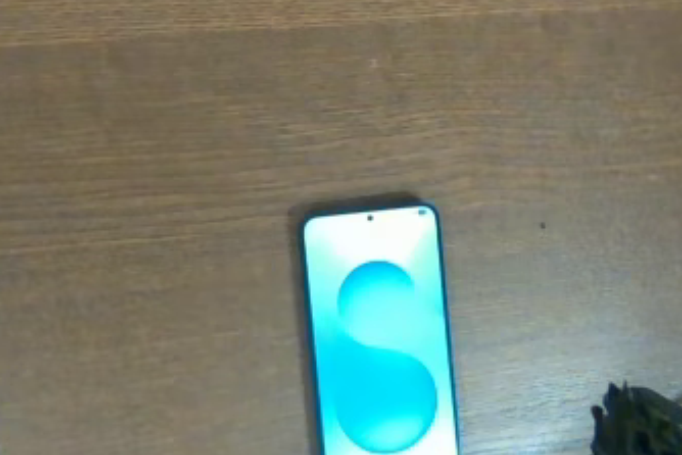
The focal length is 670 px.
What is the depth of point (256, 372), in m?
0.350
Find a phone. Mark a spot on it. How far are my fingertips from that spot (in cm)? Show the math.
Where the fingertips would meet: at (298, 417), depth ≈ 9.5 cm
Phone: at (374, 260), depth ≈ 35.2 cm
Ahead = object depth − fingertip depth = 35.2 − 9.5 = 25.7 cm
Right of the fingertips ≈ 3.7 cm
Down from the fingertips ≈ 0.7 cm
Total distance = √(ahead² + right² + down²) = √(25.7² + 3.7² + 0.7²) = 26.0 cm
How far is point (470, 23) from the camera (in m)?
0.375
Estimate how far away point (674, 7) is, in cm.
39.8
